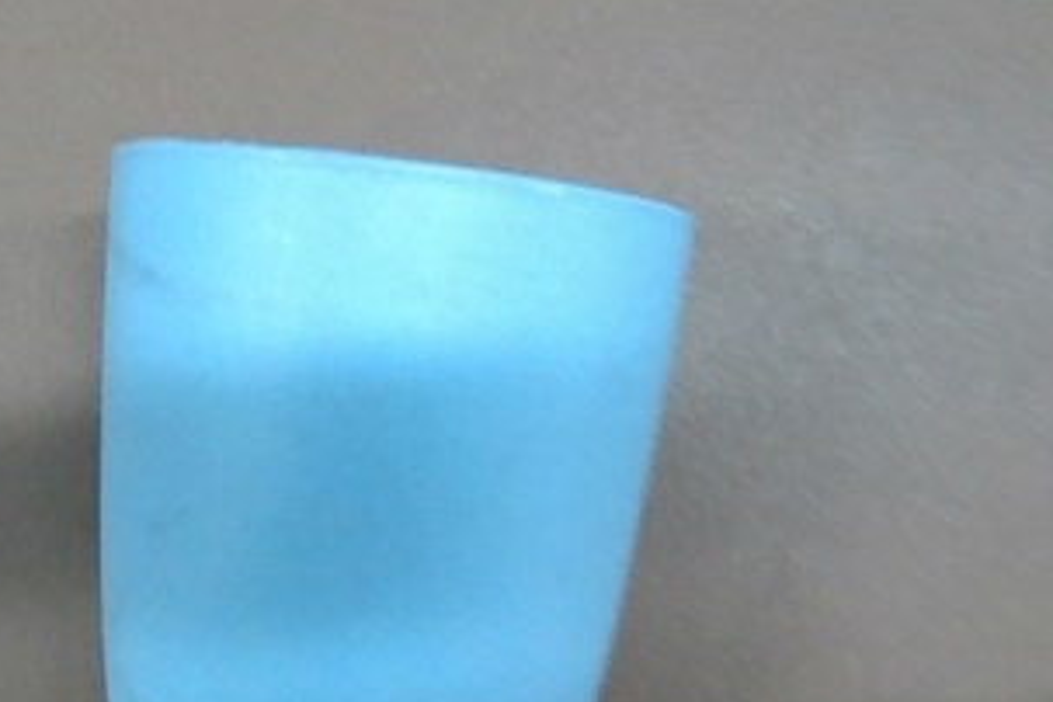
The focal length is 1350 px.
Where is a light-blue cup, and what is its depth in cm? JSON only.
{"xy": [387, 373], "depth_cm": 14.8}
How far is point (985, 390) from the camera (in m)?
0.214
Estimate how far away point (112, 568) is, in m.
0.171
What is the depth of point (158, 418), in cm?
15.9
